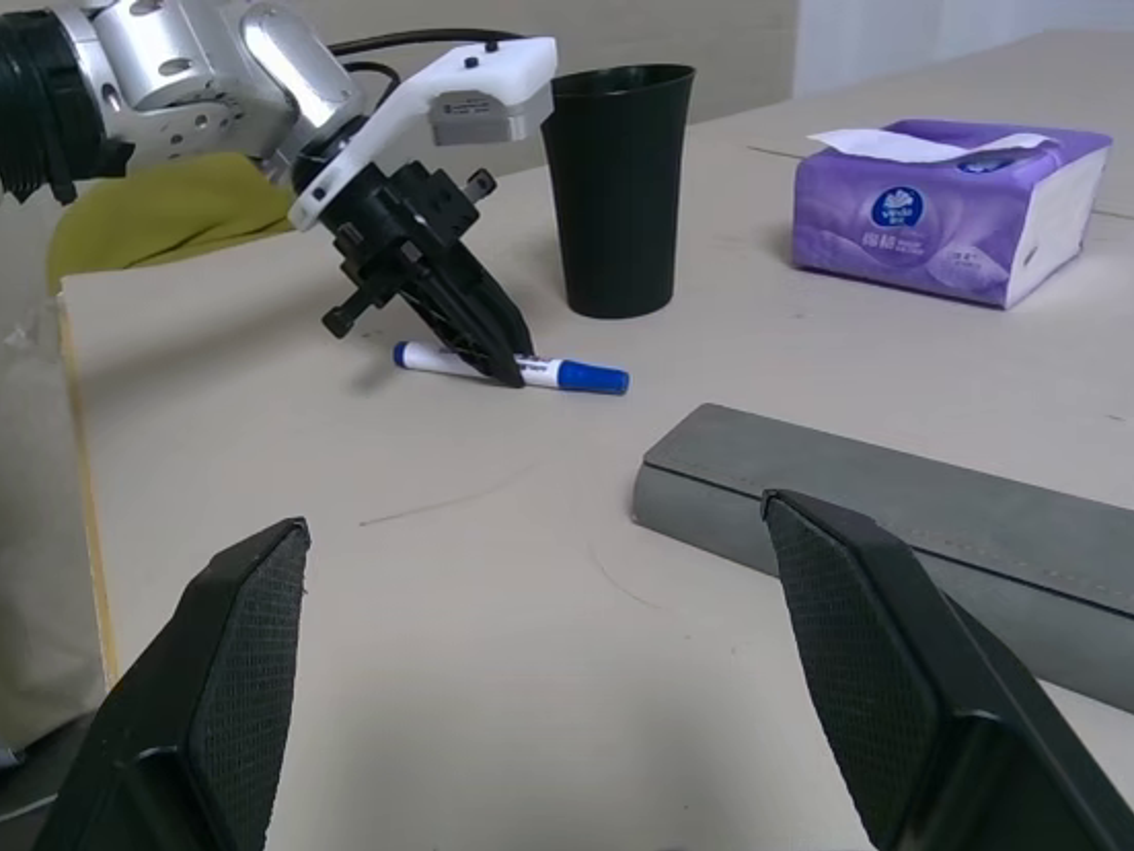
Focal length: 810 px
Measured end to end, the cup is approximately 136 millimetres.
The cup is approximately 67 millimetres in width.
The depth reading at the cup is 394 millimetres.
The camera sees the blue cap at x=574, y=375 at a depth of 389 millimetres.
